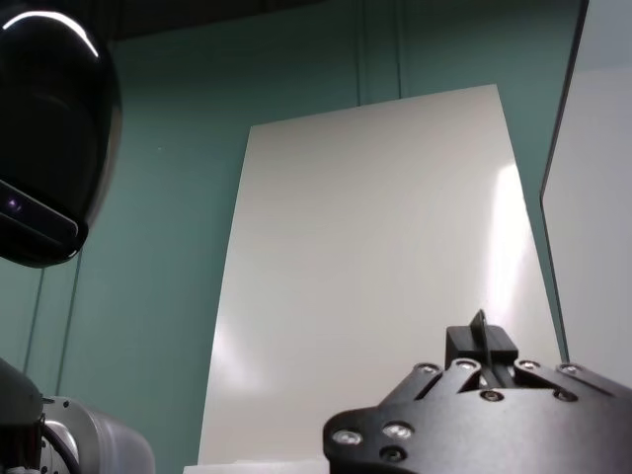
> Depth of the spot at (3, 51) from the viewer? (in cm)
The depth is 38.4cm.
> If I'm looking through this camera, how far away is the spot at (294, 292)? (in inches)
I'd say 62.3in.
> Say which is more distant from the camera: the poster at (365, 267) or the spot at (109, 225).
I think the spot at (109, 225).
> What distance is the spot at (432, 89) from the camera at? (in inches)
The camera is 75.9in from the spot at (432, 89).
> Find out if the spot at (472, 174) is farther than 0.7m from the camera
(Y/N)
Y
